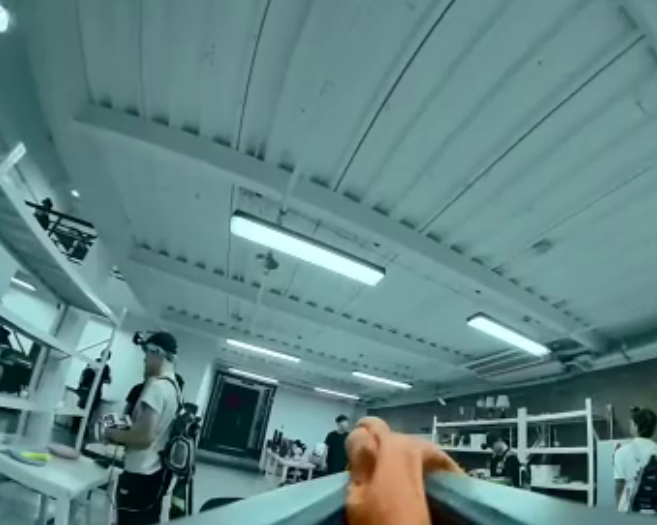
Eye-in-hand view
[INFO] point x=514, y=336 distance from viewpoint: 261.1 centimetres
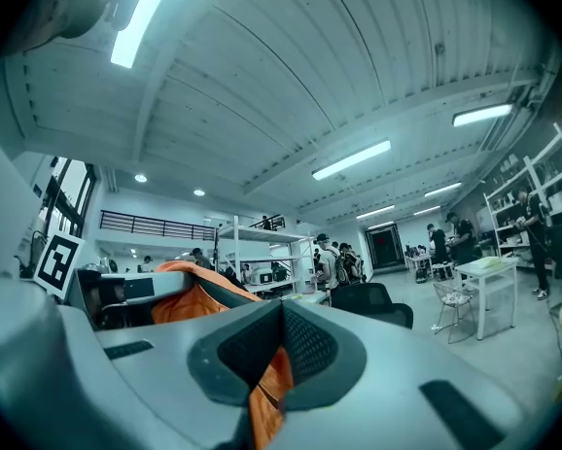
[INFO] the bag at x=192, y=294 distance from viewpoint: 15.2 centimetres
